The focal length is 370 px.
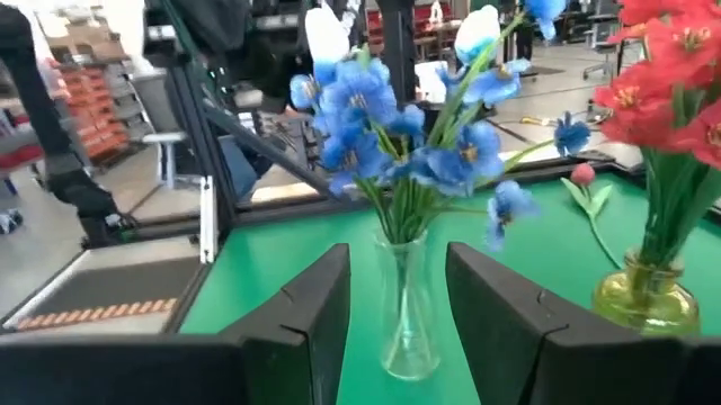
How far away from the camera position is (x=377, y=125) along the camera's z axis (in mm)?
205

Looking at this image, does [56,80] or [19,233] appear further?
[56,80]

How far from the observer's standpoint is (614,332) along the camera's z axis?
0.06m

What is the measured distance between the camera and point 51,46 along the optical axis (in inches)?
146.88

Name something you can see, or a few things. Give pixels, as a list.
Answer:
- clear vase (407,321)

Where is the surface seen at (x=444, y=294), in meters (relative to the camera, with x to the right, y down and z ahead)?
(0.103, 0.114, 0.438)

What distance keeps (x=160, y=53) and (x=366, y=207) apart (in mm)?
423

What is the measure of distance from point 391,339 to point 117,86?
4994 millimetres

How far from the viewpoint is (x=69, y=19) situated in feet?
12.59

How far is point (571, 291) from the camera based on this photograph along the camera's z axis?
0.41 meters

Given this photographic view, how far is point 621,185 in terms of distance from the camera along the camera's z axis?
626 mm

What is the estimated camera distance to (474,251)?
0.10m

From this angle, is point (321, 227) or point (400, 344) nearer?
point (400, 344)

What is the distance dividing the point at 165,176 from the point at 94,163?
7.789 feet

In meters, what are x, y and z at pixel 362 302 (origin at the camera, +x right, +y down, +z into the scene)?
(0.004, 0.126, 0.446)

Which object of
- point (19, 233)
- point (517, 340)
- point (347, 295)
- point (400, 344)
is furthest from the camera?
point (19, 233)

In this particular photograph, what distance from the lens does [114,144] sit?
4164mm

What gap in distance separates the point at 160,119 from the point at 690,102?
2520 millimetres
